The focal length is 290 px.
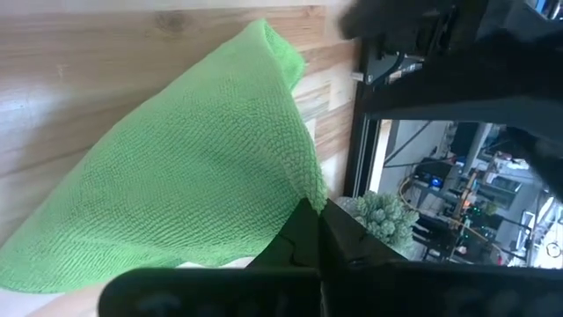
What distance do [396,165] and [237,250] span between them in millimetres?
4141

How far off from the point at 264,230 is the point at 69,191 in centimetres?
11.0

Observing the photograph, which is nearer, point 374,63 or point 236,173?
point 236,173

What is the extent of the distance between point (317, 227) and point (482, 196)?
5.48 metres

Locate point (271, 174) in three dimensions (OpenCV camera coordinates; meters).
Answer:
(-0.005, 0.006, 0.118)

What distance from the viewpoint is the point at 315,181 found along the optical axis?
0.354 feet

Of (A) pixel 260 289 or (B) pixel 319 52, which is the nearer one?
(A) pixel 260 289

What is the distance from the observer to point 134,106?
0.20 meters

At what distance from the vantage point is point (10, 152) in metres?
0.15

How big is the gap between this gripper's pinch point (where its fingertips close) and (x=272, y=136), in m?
0.04

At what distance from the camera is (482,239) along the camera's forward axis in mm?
4207

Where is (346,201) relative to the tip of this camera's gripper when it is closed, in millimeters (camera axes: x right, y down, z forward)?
(93, 49, 359)

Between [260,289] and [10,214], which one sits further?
[10,214]

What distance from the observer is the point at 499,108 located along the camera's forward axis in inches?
4.11

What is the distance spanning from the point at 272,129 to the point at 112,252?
0.12m

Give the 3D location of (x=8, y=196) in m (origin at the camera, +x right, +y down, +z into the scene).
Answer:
(-0.155, 0.021, 0.160)

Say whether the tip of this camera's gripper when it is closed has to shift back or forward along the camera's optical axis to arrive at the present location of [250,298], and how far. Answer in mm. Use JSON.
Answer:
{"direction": "back", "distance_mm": 74}

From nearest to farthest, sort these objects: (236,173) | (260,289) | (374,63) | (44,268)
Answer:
1. (260,289)
2. (236,173)
3. (44,268)
4. (374,63)

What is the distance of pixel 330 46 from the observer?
0.35 meters

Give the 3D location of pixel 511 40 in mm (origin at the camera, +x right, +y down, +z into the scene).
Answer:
(91, -48, 112)

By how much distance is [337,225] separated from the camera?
8.0cm

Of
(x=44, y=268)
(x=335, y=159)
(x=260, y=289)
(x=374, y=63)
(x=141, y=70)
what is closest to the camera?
(x=260, y=289)

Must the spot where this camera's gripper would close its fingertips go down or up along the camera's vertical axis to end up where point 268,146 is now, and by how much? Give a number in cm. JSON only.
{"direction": "up", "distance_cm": 2.4}

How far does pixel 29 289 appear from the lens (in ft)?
0.52

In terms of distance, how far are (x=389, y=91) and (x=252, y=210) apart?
7.8 centimetres

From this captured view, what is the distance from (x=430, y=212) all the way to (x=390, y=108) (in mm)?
5462

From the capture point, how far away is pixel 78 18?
0.514 feet
